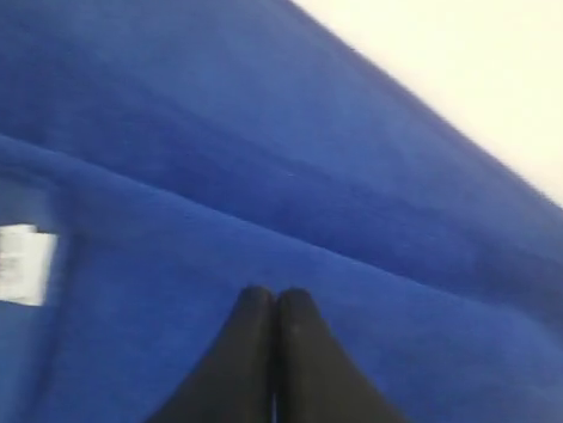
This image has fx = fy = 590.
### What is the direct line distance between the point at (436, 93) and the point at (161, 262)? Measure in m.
Best guess: 0.113 m.

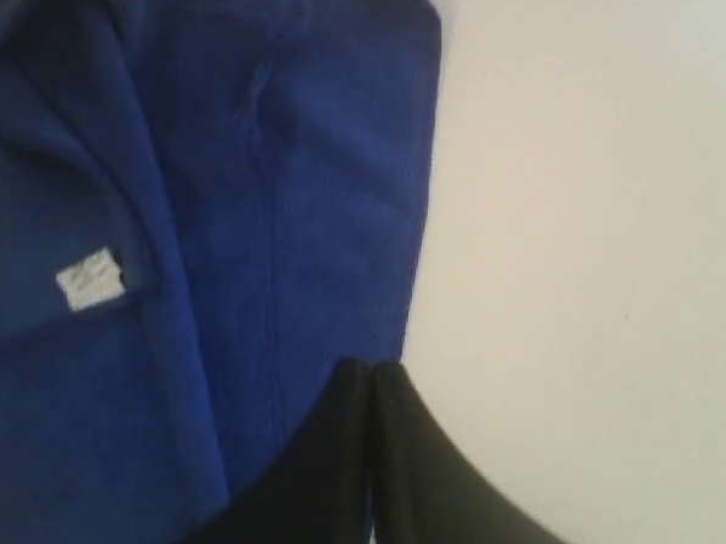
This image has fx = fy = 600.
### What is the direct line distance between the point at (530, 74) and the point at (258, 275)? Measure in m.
Best guess: 0.140 m.

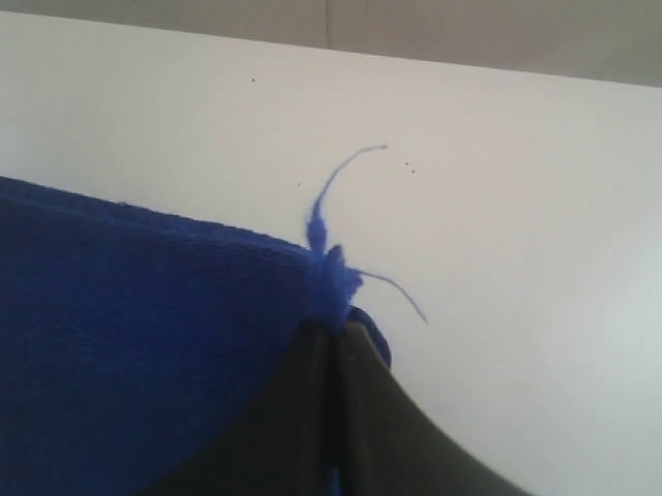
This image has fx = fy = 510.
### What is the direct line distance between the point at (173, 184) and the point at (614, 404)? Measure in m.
Best guess: 0.236 m.

